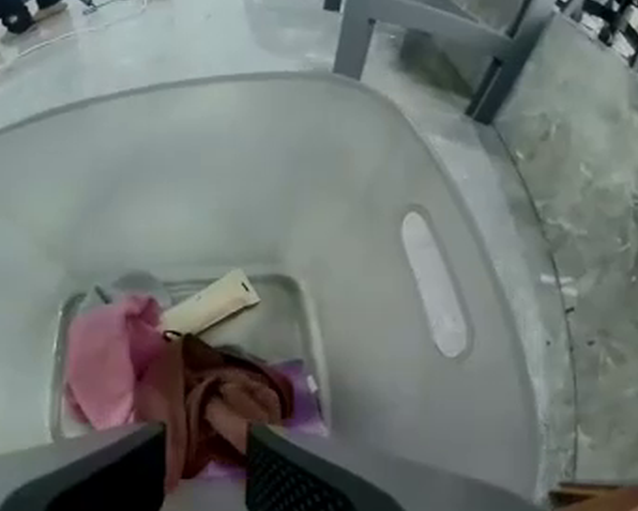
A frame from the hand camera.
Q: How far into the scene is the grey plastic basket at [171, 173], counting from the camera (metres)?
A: Maybe 0.210 metres.
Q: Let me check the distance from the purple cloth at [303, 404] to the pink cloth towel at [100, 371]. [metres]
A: About 0.203 metres, straight-line.
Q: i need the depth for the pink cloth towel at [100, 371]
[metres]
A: Roughly 0.193 metres from the viewpoint.
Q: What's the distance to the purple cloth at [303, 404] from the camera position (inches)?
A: Roughly 10.5 inches.
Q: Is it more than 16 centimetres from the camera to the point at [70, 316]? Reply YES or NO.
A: YES
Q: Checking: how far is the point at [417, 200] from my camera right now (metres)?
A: Somewhere near 0.168 metres.
